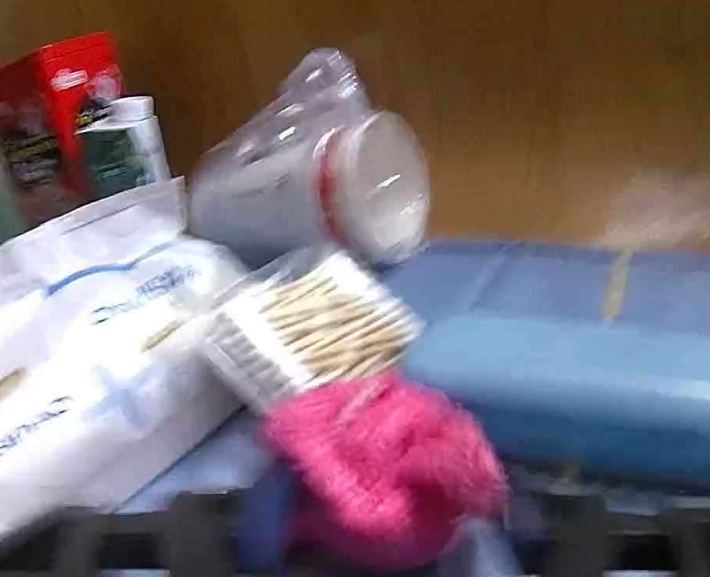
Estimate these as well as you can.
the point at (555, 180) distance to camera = 364 mm.
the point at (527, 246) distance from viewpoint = 333 mm.
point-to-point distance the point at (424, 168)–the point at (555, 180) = 88 mm.
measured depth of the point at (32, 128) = 376 mm.
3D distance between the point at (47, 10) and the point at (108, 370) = 443 mm.
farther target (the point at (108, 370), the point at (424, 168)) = The point at (424, 168).
